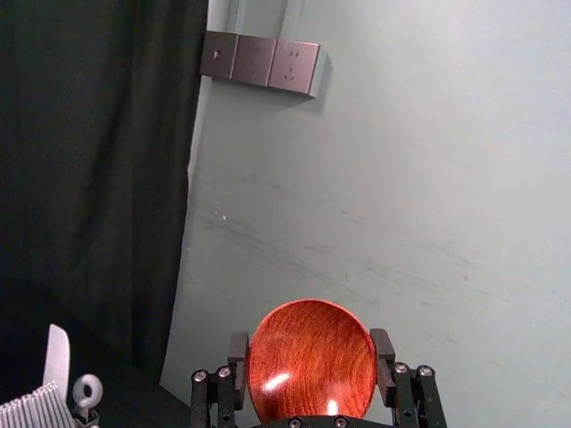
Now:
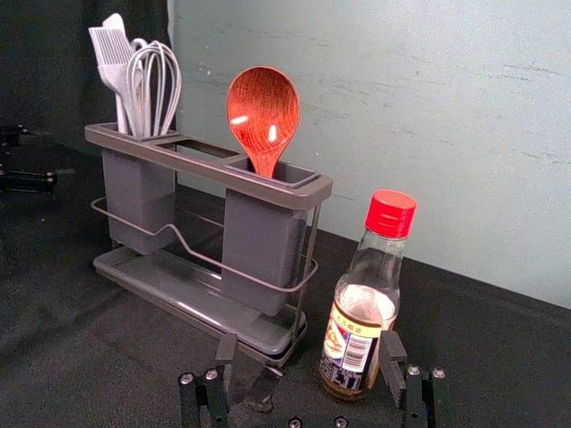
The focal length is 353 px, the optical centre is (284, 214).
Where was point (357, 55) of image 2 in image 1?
[395, 241]
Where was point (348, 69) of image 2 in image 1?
[382, 254]
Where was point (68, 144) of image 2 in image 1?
[52, 282]
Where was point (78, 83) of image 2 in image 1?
[78, 219]
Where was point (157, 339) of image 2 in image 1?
out of view
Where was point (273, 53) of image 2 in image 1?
[298, 216]
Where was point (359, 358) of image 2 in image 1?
out of view
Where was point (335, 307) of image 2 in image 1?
out of view
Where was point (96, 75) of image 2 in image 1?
[100, 210]
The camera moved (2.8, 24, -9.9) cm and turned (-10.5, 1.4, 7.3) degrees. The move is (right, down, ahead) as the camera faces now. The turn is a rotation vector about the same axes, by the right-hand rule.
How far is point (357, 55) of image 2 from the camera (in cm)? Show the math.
Same point in image 1: (395, 241)
Lens distortion: small
Corrected for the turn = (395, 241) rotated by (10.5, -1.4, -7.3) degrees = (385, 163)
Shift in y = 163 − 55 = 108 px
Pixels from centre = 163 − 214 = -51 px
Depth = (focal length × move down − pixels from centre × move ahead) / shift = (353 × 24 − (-51) × (-9.9)) / 108 = (8472 − 504.9) / 108 = 7967.1 / 108 = 73.8 cm
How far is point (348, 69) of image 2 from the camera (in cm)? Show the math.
Same point in image 1: (382, 254)
Lens distortion: small
Corrected for the turn = (382, 254) rotated by (10.5, -1.4, -7.3) degrees = (373, 177)
Shift in y = 177 − 69 = 108 px
Pixels from centre = 177 − 214 = -37 px
Depth = (focal length × move down − pixels from centre × move ahead) / shift = (353 × 24 − (-37) × (-9.9)) / 108 = (8472 − 366.3) / 108 = 8105.7 / 108 = 75.1 cm
